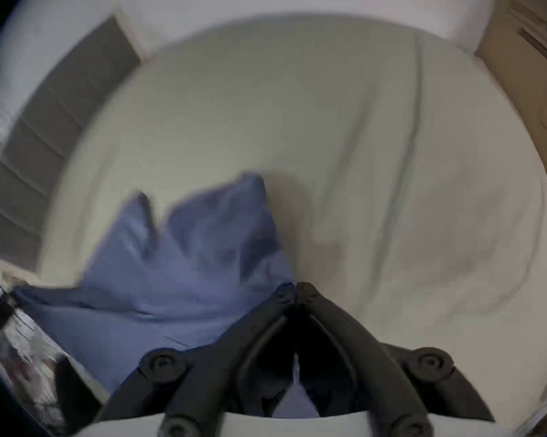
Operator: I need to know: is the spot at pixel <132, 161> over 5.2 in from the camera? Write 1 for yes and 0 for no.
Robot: 1
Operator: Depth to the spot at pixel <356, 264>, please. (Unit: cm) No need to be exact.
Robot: 16 cm
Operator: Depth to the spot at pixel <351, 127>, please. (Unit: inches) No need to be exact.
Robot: 8 in
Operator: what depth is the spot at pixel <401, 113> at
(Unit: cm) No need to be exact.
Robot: 20 cm
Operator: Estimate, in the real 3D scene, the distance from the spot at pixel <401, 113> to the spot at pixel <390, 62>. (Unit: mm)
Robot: 178 mm
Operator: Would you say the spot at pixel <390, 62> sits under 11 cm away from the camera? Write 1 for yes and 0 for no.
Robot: 0
